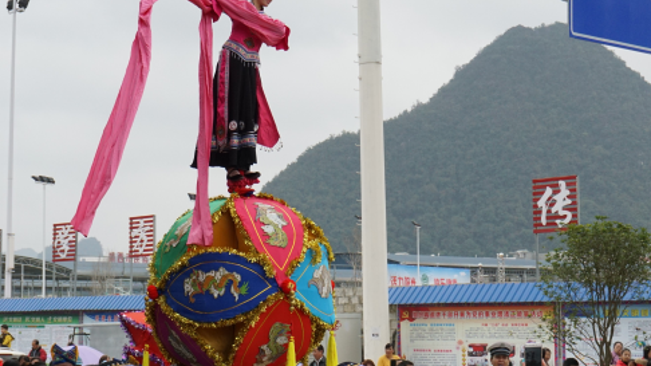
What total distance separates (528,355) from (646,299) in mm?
14361

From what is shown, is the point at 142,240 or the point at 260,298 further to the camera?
the point at 142,240

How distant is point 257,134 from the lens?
261 inches

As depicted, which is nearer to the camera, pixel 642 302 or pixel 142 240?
pixel 642 302

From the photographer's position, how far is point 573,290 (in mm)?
16710

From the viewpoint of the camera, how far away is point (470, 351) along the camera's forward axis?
68.1 feet

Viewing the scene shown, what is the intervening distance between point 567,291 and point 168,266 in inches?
469

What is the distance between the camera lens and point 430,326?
70.7 ft

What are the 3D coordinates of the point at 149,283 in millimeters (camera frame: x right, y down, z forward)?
(-1167, 665, 6277)

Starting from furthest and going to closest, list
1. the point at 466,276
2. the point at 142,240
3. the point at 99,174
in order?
the point at 466,276
the point at 142,240
the point at 99,174

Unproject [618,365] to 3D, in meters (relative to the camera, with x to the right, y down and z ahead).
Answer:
(3.87, 2.41, 12.73)

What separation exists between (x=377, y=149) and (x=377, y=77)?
901 mm

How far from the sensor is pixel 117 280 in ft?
163

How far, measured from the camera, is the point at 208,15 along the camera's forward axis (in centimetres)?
614

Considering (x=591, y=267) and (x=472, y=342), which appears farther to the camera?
(x=472, y=342)

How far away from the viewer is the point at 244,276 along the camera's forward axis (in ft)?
19.3

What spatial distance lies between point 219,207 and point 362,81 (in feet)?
19.5

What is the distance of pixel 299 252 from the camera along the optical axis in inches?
242

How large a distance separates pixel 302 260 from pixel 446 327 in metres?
15.6

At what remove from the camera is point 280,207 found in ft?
21.1

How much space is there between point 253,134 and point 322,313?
1280 mm

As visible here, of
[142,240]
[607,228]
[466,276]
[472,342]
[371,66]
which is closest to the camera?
[371,66]

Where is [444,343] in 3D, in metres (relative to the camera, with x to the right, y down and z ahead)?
(2.63, 3.57, 21.28)
